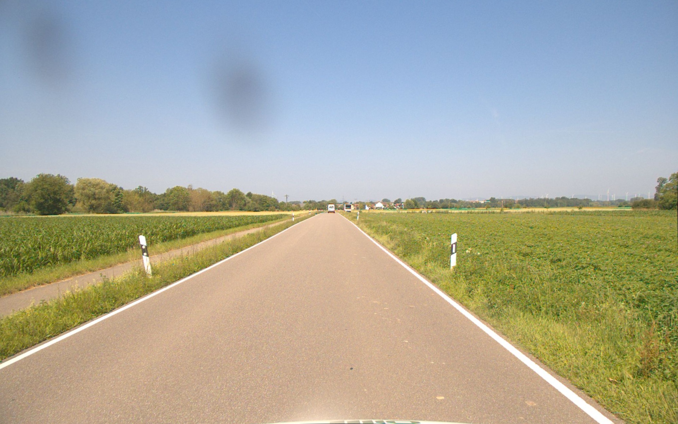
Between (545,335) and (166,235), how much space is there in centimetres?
2651

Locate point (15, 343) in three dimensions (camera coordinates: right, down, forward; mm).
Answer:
(-3879, 1523, 6727)

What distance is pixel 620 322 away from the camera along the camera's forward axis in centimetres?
607

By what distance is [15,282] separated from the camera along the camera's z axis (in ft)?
48.3

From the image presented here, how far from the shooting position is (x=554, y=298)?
7.87 m

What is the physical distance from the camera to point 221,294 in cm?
1069

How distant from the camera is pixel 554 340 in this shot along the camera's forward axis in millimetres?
6416

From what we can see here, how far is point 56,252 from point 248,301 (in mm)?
11221

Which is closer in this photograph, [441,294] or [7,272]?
[441,294]

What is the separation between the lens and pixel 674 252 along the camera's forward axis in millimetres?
18882

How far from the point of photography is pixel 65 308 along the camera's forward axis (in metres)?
8.53

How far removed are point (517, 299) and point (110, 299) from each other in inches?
262

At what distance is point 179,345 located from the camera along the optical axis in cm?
660

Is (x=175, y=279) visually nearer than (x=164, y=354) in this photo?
No

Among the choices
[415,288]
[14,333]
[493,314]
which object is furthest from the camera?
[415,288]

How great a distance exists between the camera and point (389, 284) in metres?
11.7

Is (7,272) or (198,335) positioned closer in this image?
(198,335)

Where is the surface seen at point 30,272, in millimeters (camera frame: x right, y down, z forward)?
(-9261, 1797, 16812)

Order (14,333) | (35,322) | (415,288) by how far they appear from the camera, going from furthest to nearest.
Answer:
1. (415,288)
2. (35,322)
3. (14,333)

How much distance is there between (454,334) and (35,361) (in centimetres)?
480

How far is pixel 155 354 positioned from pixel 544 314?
16.1 ft

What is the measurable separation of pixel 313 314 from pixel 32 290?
9.27m

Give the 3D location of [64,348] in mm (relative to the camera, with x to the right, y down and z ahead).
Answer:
(-3308, 1578, 6737)
